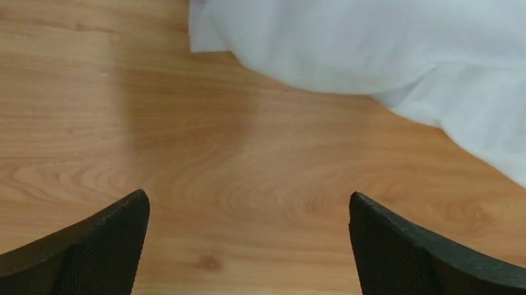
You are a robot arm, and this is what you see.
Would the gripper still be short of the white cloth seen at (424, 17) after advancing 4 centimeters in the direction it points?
Yes
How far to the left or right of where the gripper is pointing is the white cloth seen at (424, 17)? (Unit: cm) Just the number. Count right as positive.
+8.8
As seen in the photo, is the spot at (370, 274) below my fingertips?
Yes
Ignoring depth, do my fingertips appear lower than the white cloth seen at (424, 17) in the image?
Yes
